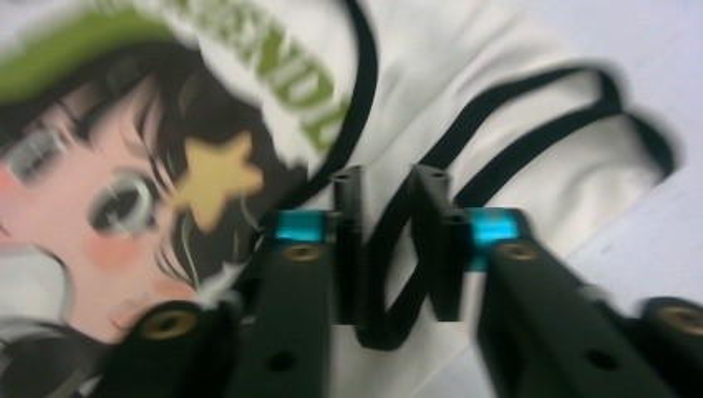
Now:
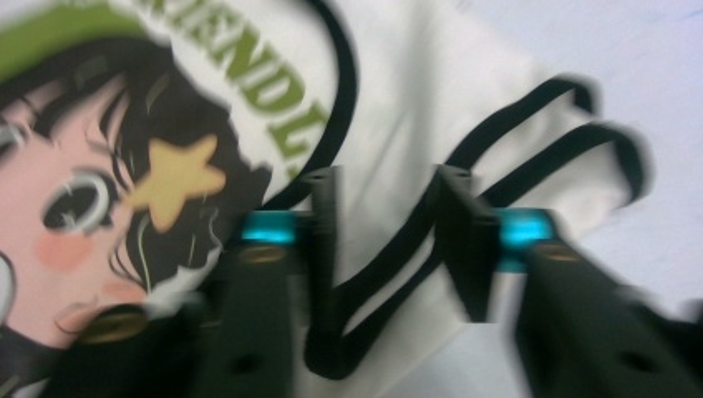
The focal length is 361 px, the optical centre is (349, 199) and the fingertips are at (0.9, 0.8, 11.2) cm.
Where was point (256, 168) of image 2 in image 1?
[293, 165]
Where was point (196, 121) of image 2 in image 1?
[229, 121]
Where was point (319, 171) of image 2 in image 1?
[343, 171]
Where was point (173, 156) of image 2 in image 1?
[209, 156]
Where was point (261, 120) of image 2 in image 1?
[293, 116]
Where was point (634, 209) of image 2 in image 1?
[669, 194]
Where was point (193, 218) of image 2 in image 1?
[233, 215]
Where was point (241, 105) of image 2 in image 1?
[272, 102]
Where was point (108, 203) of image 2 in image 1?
[151, 204]
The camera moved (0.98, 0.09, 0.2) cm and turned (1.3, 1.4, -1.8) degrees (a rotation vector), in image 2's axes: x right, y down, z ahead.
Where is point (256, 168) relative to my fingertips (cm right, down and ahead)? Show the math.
Match in image 1: (293, 165)
Lens distortion: small
With the camera's turn undone = (293, 165) rotated by (-1.3, -1.4, 1.8) degrees = (285, 171)
Disparity in x = 285 - 256 = 29 px
Pixels from centre = 285 - 349 = -64 px
Depth = (focal length * move right - pixels from centre * move ahead) / disparity = (361 * 0.98 - (-64) * 0.2) / 29 = (353.78 - (-12.8)) / 29 = 366.58 / 29 = 12.6 cm
Right of the camera = (x - centre x) * depth / focal length = (256 - 349) * 12.6 / 361 = -3.2 cm
Down from the camera = (y - centre y) * depth / focal length = (168 - 199) * 12.6 / 361 = -1.1 cm
Offset = (right, down, depth) - fingertips = (-3.2, -1.1, 12.6) - (0.9, 0.8, 11.2) = (-4.1, -1.9, 1.4) cm
Between the fingers? no
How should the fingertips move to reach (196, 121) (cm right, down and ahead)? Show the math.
Match in image 1: (229, 121)
Lens distortion: small
With the camera's turn undone = (229, 121) rotated by (-1.3, -1.4, 1.8) degrees = (222, 125)
Disparity in x = 222 - 196 = 26 px
Pixels from centre = 222 - 349 = -127 px
Depth = (focal length * move right - pixels from centre * move ahead) / disparity = (361 * 0.98 - (-127) * 0.2) / 26 = (353.78 - (-25.4)) / 26 = 379.18 / 26 = 14.6 cm
Right of the camera = (x - centre x) * depth / focal length = (196 - 349) * 14.6 / 361 = -6.2 cm
Down from the camera = (y - centre y) * depth / focal length = (121 - 199) * 14.6 / 361 = -3.2 cm
Offset = (right, down, depth) - fingertips = (-6.2, -3.2, 14.6) - (0.9, 0.8, 11.2) = (-7.1, -4.0, 3.4) cm
Between the fingers? no
